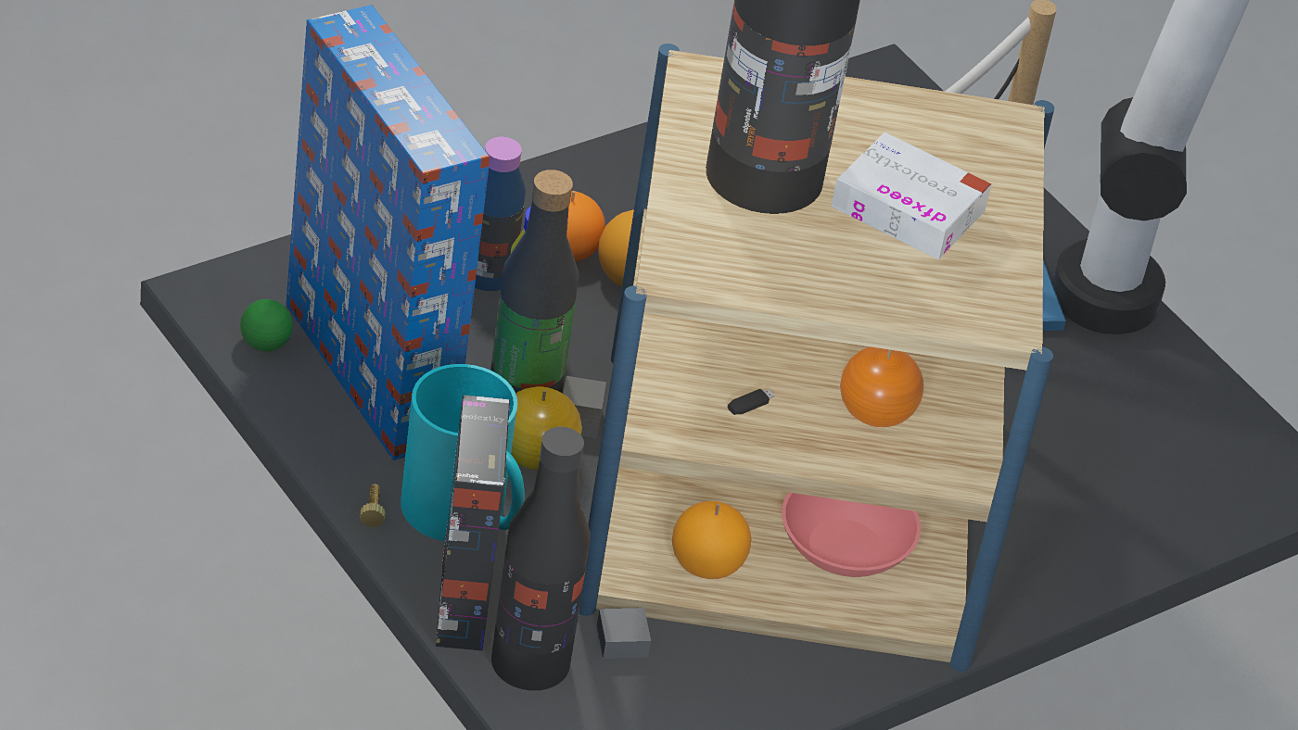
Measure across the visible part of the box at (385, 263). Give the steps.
True size ≈ 32.0 cm
Edges: (373, 431), (401, 44)
Apparent size = √((401 - 373)² + (431 - 44)²) = 388 px
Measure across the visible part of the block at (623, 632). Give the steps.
True size ≈ 3.8 cm
Edges: (598, 634), (648, 632)
Apparent size = √((648 - 598)² + (634 - 632)²) = 50 px
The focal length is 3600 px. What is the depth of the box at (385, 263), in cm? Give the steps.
Depth = focal length × true size / apparent size = 3600 × 32.0 / 388 = 296.9 cm
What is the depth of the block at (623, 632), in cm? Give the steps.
Depth = focal length × true size / apparent size = 3600 × 3.8 / 50 = 273.6 cm
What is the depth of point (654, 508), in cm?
283.2
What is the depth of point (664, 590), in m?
2.767
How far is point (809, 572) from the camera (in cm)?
280.0
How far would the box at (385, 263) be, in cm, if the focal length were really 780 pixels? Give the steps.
Depth = focal length × true size / apparent size = 780 × 32.0 / 388 = 64.3 cm
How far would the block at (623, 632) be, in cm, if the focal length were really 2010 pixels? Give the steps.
Depth = focal length × true size / apparent size = 2010 × 3.8 / 50 = 152.8 cm
